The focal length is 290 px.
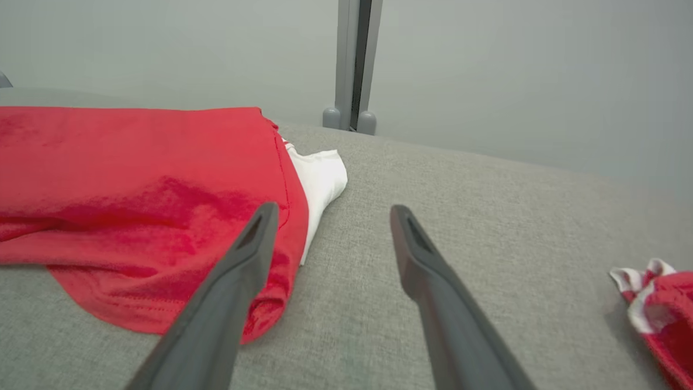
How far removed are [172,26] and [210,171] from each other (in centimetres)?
56.9

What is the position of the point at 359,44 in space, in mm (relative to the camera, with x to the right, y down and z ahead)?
(23, -279, 533)

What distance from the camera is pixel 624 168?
559mm

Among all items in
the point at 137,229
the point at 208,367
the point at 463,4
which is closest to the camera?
the point at 208,367

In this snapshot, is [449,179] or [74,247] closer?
[74,247]

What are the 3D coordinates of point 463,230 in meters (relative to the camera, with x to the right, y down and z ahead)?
(0.087, 0.027, 0.219)

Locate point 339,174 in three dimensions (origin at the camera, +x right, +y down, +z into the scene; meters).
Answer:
(-0.006, -0.016, 0.230)

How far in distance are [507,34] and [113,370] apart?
0.605 m

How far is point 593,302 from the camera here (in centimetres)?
18.1

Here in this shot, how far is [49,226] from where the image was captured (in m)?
0.170

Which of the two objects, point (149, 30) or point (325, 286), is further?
point (149, 30)

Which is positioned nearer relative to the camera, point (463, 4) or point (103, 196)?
point (103, 196)

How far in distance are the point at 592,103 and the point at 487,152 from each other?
7.34 inches

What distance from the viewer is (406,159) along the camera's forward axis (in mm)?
295

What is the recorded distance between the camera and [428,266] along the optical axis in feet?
0.259

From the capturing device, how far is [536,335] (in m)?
0.163

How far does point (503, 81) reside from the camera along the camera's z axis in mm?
510

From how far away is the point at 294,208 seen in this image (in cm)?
17.6

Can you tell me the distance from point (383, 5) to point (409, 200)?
15.52 inches

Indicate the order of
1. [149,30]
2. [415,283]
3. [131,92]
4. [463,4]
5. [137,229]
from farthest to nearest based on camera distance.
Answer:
[131,92] → [149,30] → [463,4] → [137,229] → [415,283]

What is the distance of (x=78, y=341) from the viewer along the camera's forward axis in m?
0.140

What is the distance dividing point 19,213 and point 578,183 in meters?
0.453

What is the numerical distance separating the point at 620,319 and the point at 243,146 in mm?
271
